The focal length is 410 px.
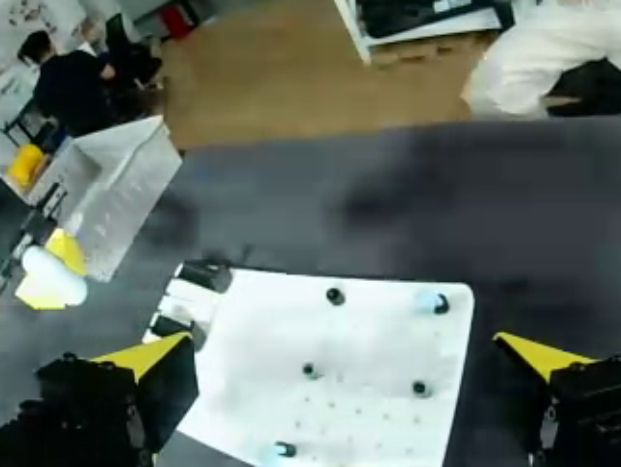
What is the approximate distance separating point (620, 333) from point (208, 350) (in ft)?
1.043

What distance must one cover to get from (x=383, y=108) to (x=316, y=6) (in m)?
1.809

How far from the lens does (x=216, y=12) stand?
4032 millimetres

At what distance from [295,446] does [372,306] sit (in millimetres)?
117

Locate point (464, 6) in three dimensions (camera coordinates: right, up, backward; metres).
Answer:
(0.695, 1.052, -1.579)

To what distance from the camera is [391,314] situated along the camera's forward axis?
283 millimetres

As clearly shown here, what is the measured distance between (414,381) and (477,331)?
55 mm

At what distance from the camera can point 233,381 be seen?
0.309 meters

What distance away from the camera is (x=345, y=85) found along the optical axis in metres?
1.969

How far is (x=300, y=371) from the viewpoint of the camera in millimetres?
288

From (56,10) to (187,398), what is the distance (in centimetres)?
507.8

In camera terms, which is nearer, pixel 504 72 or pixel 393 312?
pixel 393 312

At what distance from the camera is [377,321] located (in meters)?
0.285

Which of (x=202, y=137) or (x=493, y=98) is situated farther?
(x=202, y=137)

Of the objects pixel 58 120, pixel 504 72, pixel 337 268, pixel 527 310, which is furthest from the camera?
pixel 58 120

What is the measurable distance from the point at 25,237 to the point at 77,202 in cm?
46.9

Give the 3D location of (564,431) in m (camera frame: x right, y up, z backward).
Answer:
(0.046, -0.039, -0.059)

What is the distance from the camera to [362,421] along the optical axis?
0.803ft

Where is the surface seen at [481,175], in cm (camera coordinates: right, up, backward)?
(14.5, 4.8, -32.4)

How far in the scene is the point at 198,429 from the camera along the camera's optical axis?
0.296 meters

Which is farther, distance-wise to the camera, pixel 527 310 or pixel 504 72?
pixel 504 72

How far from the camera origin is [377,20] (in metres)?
1.776

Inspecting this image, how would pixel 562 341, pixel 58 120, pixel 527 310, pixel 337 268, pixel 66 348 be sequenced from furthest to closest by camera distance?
pixel 58 120, pixel 66 348, pixel 337 268, pixel 527 310, pixel 562 341
